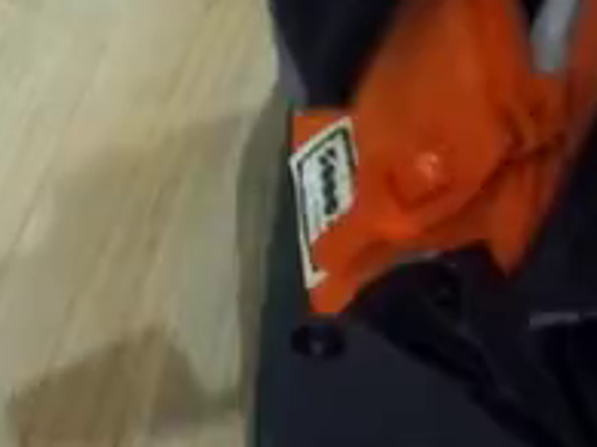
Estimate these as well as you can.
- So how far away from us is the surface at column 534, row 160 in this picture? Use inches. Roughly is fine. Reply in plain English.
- From where the picture was taken, the surface at column 534, row 160 is about 8 in away.
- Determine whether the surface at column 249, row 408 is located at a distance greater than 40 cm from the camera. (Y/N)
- N
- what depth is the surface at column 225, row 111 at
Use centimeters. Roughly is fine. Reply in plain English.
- The estimated depth of the surface at column 225, row 111 from the camera is 32 cm.
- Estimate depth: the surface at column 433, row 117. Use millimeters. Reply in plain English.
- The z-distance from the camera to the surface at column 433, row 117 is 220 mm.
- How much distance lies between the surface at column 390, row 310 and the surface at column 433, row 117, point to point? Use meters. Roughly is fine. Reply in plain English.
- distance from the surface at column 390, row 310 to the surface at column 433, row 117 is roughly 0.06 m
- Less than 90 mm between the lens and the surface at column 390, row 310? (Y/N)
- N
